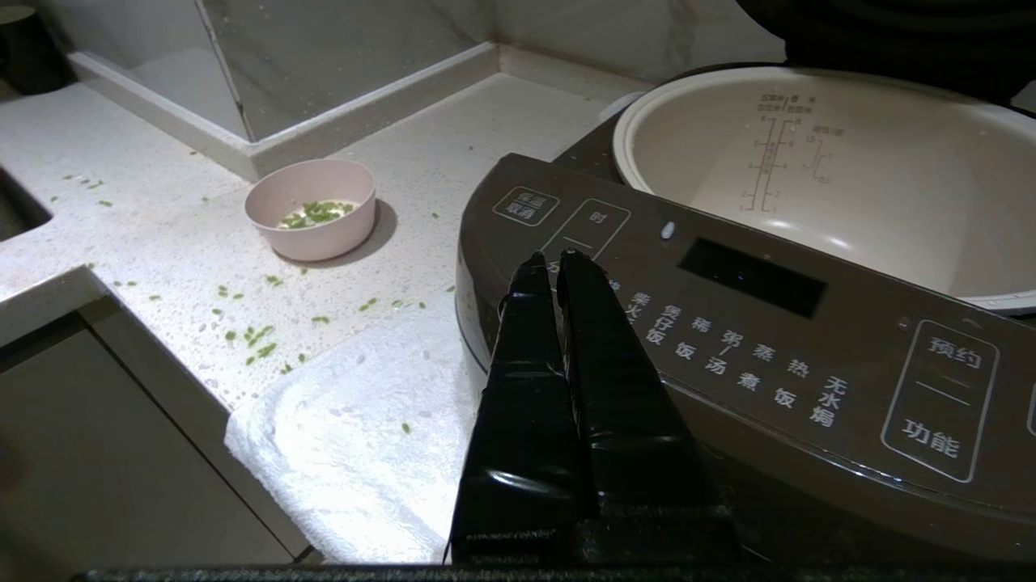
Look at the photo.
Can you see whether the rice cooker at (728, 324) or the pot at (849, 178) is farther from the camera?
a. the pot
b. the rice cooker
a

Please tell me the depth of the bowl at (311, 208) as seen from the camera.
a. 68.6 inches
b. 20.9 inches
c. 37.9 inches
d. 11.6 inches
b

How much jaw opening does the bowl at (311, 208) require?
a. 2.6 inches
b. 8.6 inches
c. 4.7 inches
c

